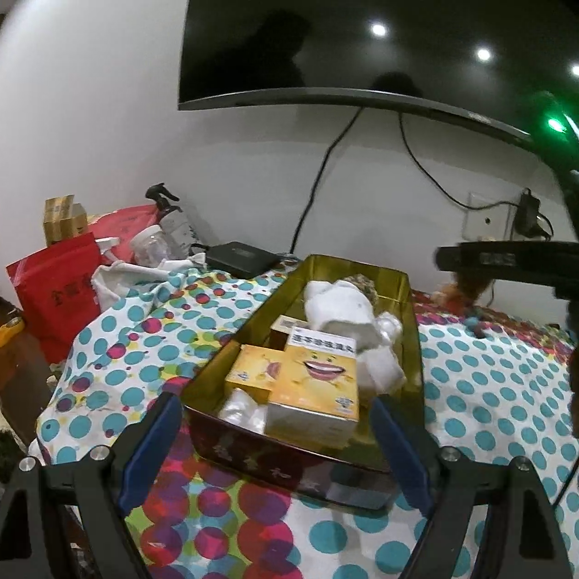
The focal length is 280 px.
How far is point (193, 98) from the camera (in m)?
0.349
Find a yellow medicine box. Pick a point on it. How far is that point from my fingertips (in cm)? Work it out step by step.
Where the fingertips would meet: at (274, 390), depth ~ 13.1 cm
Yellow medicine box: at (314, 400), depth ~ 15.1 cm
Forward = object depth - fingertip depth = 15.1 - 13.1 = 2.0 cm
Right of the fingertips ~ 2.2 cm
Down from the fingertips ~ 1.2 cm
Distance = sqrt(forward**2 + right**2 + down**2) = sqrt(2.0**2 + 2.2**2 + 1.2**2) = 3.2 cm
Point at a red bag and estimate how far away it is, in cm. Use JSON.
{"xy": [51, 282], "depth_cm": 30.1}
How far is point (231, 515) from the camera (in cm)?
14.5
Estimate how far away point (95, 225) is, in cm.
51.9
